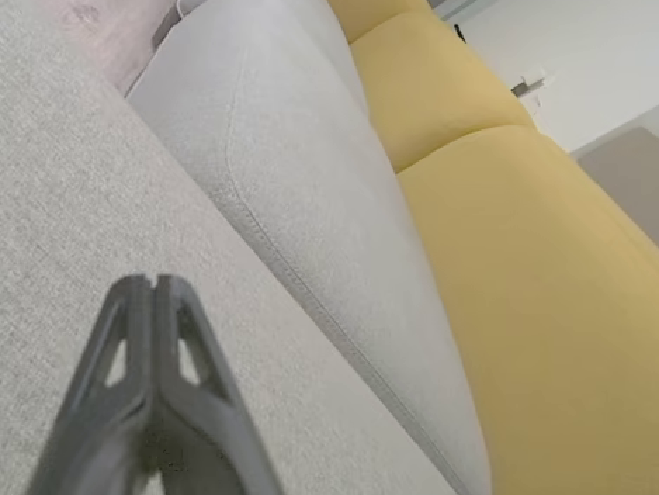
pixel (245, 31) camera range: 111 centimetres
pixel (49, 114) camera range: 28 centimetres
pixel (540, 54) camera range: 261 centimetres
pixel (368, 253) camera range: 82 centimetres
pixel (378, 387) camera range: 72 centimetres
